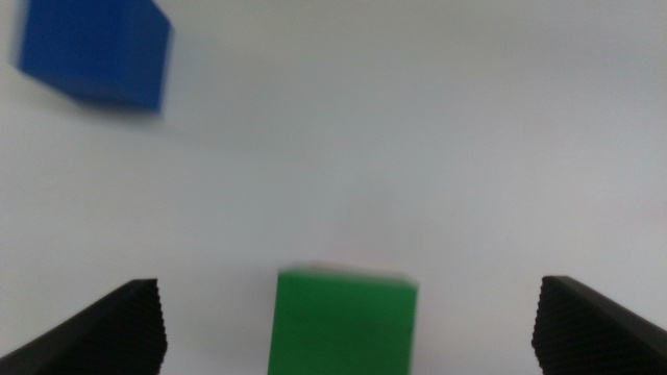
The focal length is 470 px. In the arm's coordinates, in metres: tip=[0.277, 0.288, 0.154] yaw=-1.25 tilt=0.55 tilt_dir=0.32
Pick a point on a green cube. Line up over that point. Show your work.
Green cube: at (344, 318)
Where the gripper would land: (349, 308)
Gap right in the picture ≈ -0.002 m
Gap up in the picture ≈ -0.003 m
Picture right, in the arm's axes = (cos(yaw), sin(yaw)) = (cos(-1.25), sin(-1.25)) = (0.315, -0.949)
Picture up, in the arm's axes = (-sin(yaw), cos(yaw)) = (0.949, 0.315)
Move = gap right × picture right + gap up × picture up = -0.002 × (0.315, -0.949) + (-0.003) × (0.949, 0.315) = (-0.003, 0.001) m
Target = tip + move = (0.277, 0.288) + (-0.003, 0.001) = (0.274, 0.289) m
Distance to move = √((-0.003)² + 0.001²) = 0.003 m
Already lined up (within 0.02 m)? 0.003 < 0.02, so yes
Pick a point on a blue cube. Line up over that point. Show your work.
Blue cube: at (96, 41)
Where the gripper would land: (349, 308)
Gap right in the picture ≈ -0.108 m
Gap up in the picture ≈ 0.111 m
Picture right, in the arm's axes = (cos(yaw), sin(yaw)) = (cos(-1.25), sin(-1.25)) = (0.315, -0.949)
Picture up, in the arm's axes = (-sin(yaw), cos(yaw)) = (0.949, 0.315)
Move = gap right × picture right + gap up × picture up = -0.108 × (0.315, -0.949) + 0.111 × (0.949, 0.315) = (0.071, 0.137) m
Target = tip + move = (0.277, 0.288) + (0.071, 0.137) = (0.348, 0.425) m
Distance to move = √(0.071² + 0.137²) = 0.154 m
Already lined up (within 0.02 m)? 0.154 ≥ 0.02, so no
